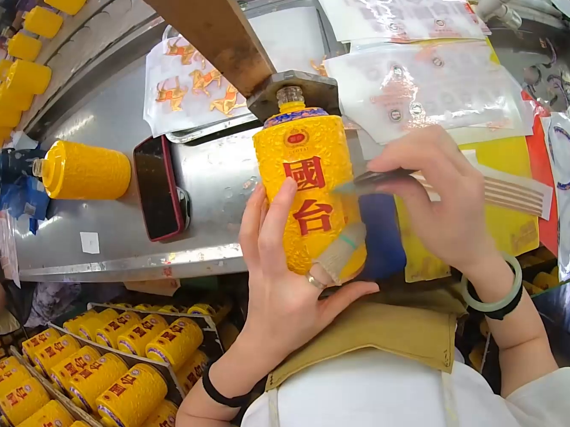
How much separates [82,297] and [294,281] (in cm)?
192.8

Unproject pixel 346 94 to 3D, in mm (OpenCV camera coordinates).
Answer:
(77, -156, 311)

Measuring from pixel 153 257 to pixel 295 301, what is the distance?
31.9 centimetres

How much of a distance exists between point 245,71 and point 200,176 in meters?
0.216

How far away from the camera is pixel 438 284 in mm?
424

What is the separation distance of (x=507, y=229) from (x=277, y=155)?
0.336 meters

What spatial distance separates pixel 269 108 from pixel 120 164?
0.298 meters

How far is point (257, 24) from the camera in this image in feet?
1.126

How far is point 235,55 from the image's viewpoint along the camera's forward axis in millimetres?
175

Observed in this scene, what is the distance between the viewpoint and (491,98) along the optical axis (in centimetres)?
27.1

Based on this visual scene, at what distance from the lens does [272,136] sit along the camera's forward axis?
8.31 inches

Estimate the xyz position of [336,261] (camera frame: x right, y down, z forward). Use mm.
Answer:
(39, 37, 199)

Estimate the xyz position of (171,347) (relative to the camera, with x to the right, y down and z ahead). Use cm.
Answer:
(-26.0, 29.8, 49.2)

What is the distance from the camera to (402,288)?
38.3 centimetres

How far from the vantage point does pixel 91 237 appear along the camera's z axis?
1.487 feet

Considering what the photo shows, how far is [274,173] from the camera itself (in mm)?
220

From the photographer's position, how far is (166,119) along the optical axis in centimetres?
37.2

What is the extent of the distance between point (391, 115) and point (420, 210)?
0.177m
